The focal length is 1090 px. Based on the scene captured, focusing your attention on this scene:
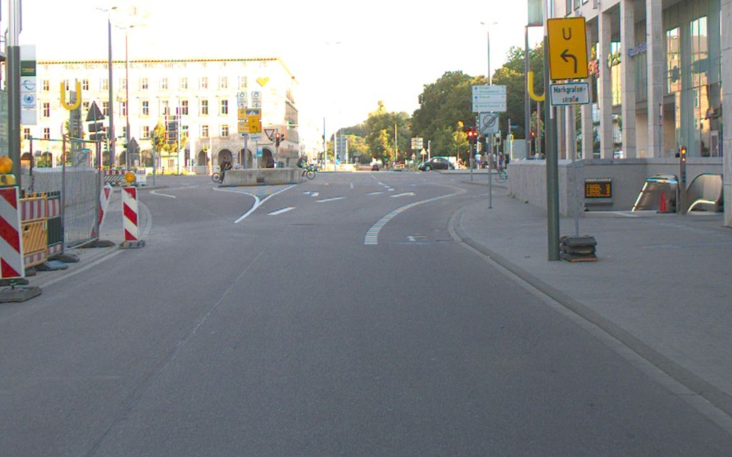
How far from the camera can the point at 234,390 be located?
7.19m

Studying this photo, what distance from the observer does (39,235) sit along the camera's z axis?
52.9 ft

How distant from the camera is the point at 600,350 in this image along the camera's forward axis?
8.81m

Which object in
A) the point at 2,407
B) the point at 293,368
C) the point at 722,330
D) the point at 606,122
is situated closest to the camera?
the point at 2,407

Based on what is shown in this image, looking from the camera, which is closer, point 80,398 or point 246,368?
point 80,398

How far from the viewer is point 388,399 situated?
705 centimetres

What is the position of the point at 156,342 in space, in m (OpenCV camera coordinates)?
(-1.75, 0.90, 9.19)

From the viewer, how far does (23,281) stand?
14.5 m

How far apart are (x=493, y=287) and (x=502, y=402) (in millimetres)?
6610

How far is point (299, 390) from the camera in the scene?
23.8ft

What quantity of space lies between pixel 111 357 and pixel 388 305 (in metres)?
3.77

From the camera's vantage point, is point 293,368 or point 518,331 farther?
point 518,331

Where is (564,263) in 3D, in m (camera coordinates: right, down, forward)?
(2.87, 0.47, 15.96)

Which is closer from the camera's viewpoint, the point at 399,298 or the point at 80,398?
the point at 80,398

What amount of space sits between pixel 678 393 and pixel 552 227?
54.7 feet

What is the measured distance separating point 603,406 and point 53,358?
4.25 meters

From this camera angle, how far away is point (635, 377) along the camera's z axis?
7.75 metres

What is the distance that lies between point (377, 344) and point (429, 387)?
1.74 metres

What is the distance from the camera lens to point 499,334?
968 cm

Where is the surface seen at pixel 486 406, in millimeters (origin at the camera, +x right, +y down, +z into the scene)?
(749, 1051, 6881)

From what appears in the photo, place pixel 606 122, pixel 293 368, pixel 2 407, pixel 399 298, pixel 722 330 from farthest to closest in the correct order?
pixel 606 122
pixel 399 298
pixel 722 330
pixel 293 368
pixel 2 407

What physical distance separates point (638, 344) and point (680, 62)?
5104 cm

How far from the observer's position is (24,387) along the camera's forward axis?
7.42 meters
